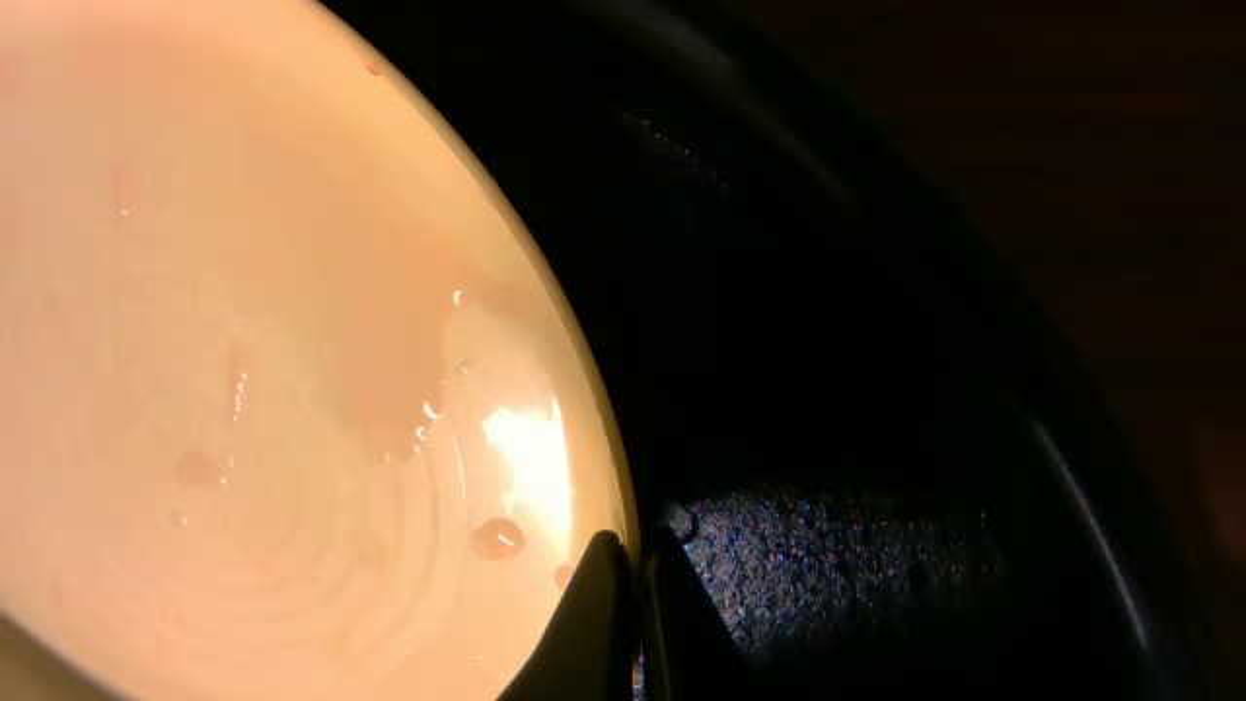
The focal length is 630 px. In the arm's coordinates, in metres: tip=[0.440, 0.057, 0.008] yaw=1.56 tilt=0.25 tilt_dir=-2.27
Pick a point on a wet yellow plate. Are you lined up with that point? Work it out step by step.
Wet yellow plate: at (256, 351)
Spot straight below the gripper: (632, 531)
Offset right in the image ≈ -0.069 m
Offset up in the image ≈ 0.028 m
Image right, in the arm's axes = (cos(yaw), sin(yaw)) = (cos(1.56), sin(1.56)) = (0.011, 1.000)
Image up, in the arm's axes = (-sin(yaw), cos(yaw)) = (-1.000, 0.011)
Move = offset right · image right + offset up · image up = -0.069 · (0.011, 1.000) + 0.028 · (-1.000, 0.011) = (-0.029, -0.069) m
Goal = tip + move = (0.440, 0.057) + (-0.029, -0.069) = (0.411, -0.012) m
Length of the move = √((-0.029)² + (-0.069)²) = 0.075 m
Lined up (within 0.02 m)? 0.075 ≥ 0.02, so no
